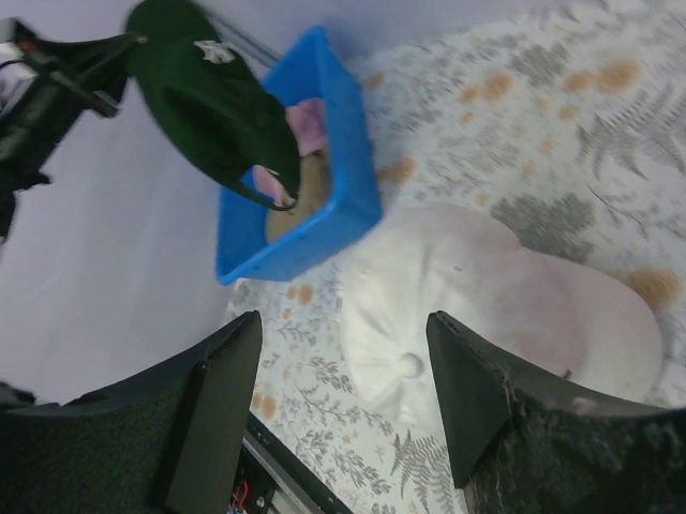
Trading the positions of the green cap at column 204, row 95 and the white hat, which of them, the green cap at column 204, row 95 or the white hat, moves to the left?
The white hat
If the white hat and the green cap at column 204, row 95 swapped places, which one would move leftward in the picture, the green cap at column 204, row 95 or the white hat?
The white hat
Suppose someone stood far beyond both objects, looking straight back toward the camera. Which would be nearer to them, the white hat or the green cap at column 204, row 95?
The green cap
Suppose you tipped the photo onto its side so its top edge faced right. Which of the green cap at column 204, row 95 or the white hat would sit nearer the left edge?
The white hat
